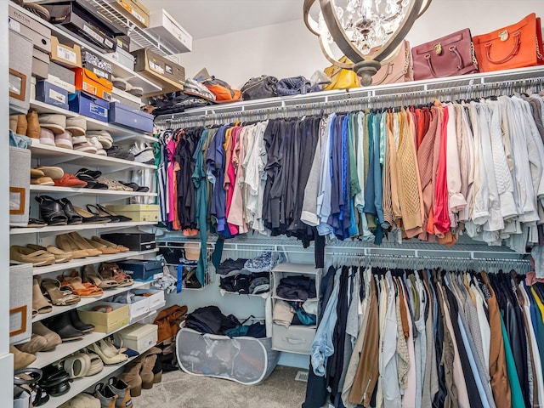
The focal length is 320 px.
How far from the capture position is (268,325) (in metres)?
2.28

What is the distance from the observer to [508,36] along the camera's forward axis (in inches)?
76.3

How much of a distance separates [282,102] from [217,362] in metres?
1.98

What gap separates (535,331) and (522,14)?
2.07 metres

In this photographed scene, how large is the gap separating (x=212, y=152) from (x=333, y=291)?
49.7 inches

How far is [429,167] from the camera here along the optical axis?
1804mm

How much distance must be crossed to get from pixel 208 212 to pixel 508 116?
191 cm

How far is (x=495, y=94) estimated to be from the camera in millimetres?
2025

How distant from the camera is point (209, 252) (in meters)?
2.67

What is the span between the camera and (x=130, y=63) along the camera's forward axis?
2102mm

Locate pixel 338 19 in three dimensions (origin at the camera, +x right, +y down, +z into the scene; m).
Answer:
(0.22, -0.60, 1.03)

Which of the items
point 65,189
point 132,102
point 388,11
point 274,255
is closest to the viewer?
point 388,11

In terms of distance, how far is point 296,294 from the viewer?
2201mm

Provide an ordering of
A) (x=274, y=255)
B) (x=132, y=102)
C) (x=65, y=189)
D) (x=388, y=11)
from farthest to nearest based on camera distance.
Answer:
(x=274, y=255)
(x=132, y=102)
(x=65, y=189)
(x=388, y=11)

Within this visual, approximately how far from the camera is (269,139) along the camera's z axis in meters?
2.12

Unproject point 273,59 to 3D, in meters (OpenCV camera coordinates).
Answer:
(0.01, -1.27, 2.79)

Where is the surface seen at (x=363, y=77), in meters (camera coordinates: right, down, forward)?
(0.32, -0.45, 1.12)

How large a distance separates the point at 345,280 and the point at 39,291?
1.71m

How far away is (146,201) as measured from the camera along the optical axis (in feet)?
7.78

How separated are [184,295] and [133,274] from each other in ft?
2.96

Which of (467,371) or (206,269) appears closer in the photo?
(467,371)

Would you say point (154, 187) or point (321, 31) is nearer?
point (321, 31)
